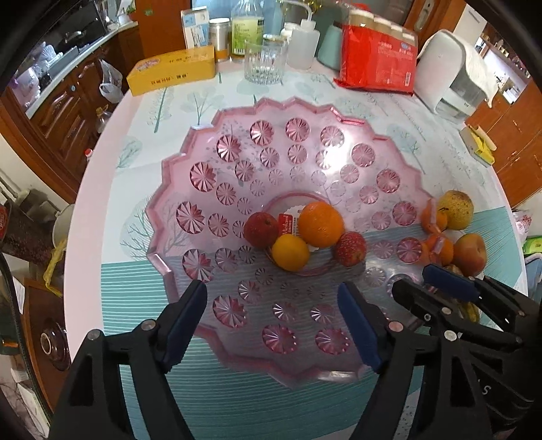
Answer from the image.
Before I do anything, I need to know how wide the small orange seen at [320, 225] is. (Unit: mm) Answer: 43mm.
i need the depth for the small red fruit seen at [351, 248]
(Unit: mm) Answer: 188mm.
